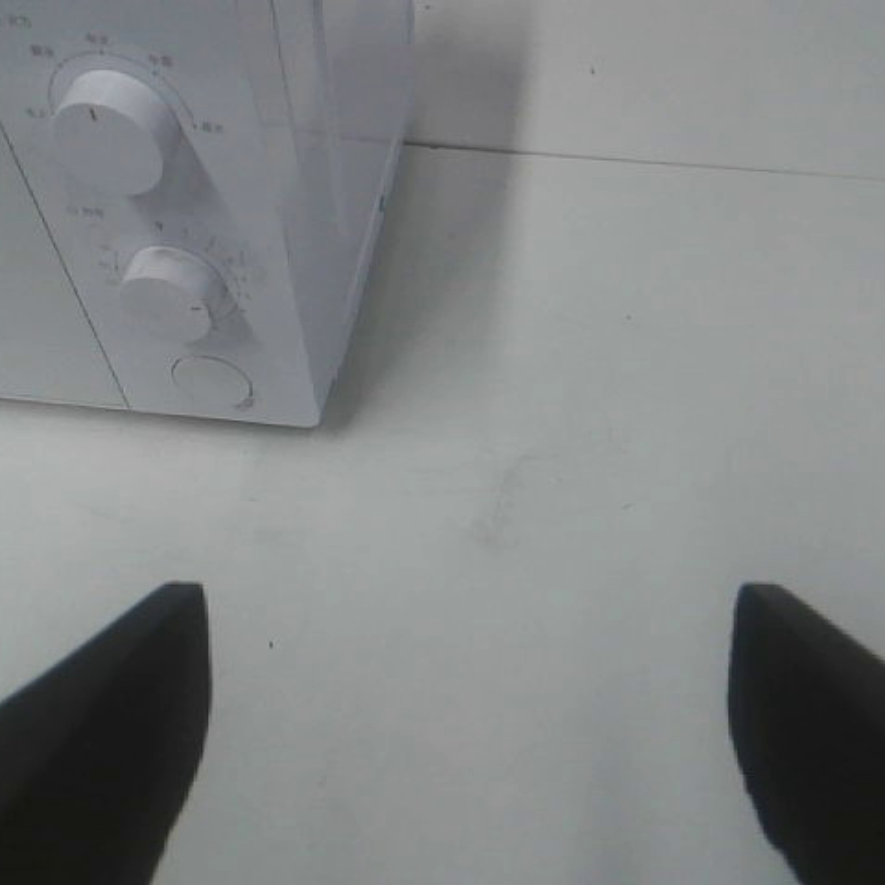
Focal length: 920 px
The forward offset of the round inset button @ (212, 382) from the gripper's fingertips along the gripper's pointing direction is twenty-nine centimetres.
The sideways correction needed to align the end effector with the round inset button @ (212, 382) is eleven centimetres to the left.
